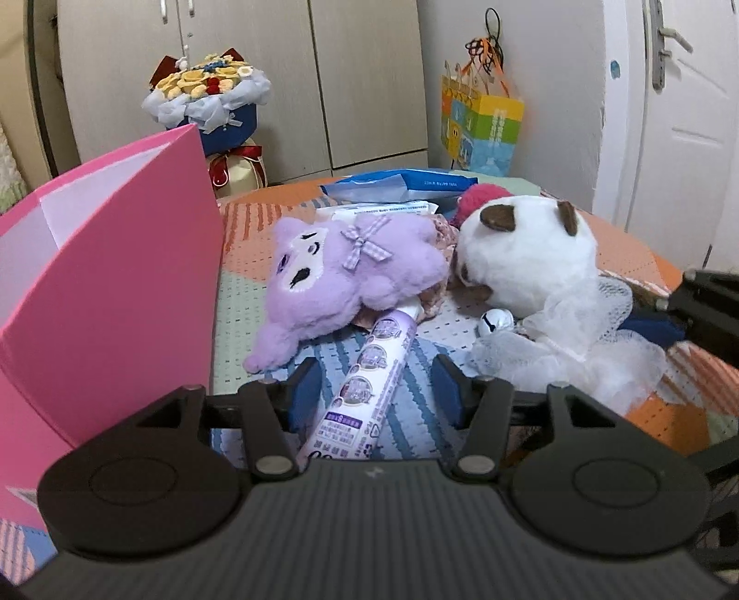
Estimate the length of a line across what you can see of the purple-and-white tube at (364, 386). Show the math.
Real size ~ 2.3 cm
Opposite edges: (346, 376), (390, 402)
Size in the image = sqrt((390 - 346)**2 + (402 - 376)**2) = 51 px
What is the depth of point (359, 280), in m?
0.168
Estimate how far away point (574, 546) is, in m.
0.033
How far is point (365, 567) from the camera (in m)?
0.035
